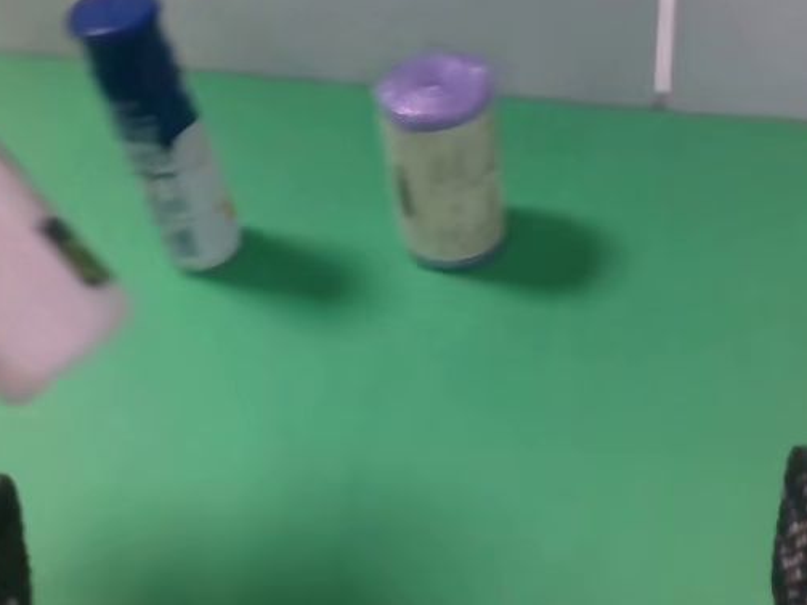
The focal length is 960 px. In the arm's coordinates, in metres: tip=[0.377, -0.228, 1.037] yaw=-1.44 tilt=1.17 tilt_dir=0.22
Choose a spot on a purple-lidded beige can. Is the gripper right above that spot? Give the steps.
Purple-lidded beige can: pixel (442, 156)
Going straight down, the gripper lands: below the picture
Offset right in the picture ≈ -0.006 m
Offset up in the picture ≈ 0.318 m
Picture right, in the arm's axes = (cos(yaw), sin(yaw)) = (cos(-1.44), sin(-1.44)) = (0.130, -0.991)
Picture up, in the arm's axes = (-sin(yaw), cos(yaw)) = (0.991, 0.130)
Move = offset right × picture right + offset up × picture up = -0.006 × (0.130, -0.991) + 0.318 × (0.991, 0.130) = (0.314, 0.047) m
Goal = tip + move = (0.377, -0.228) + (0.314, 0.047) = (0.691, -0.181) m
Length of the move = √(0.314² + 0.047²) = 0.317 m
Lined up (within 0.02 m)? 0.317 ≥ 0.02, so no
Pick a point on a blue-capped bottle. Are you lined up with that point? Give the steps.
Blue-capped bottle: pixel (150, 125)
Going straight down, the gripper lands: below the picture
Offset right in the picture ≈ -0.150 m
Offset up in the picture ≈ 0.333 m
Picture right, in the arm's axes = (cos(yaw), sin(yaw)) = (cos(-1.44), sin(-1.44)) = (0.130, -0.991)
Picture up, in the arm's axes = (-sin(yaw), cos(yaw)) = (0.991, 0.130)
Move = offset right × picture right + offset up × picture up = -0.150 × (0.130, -0.991) + 0.333 × (0.991, 0.130) = (0.311, 0.192) m
Goal = tip + move = (0.377, -0.228) + (0.311, 0.192) = (0.688, -0.036) m
Length of the move = √(0.311² + 0.192²) = 0.365 m
Lined up (within 0.02 m)? 0.365 ≥ 0.02, so no
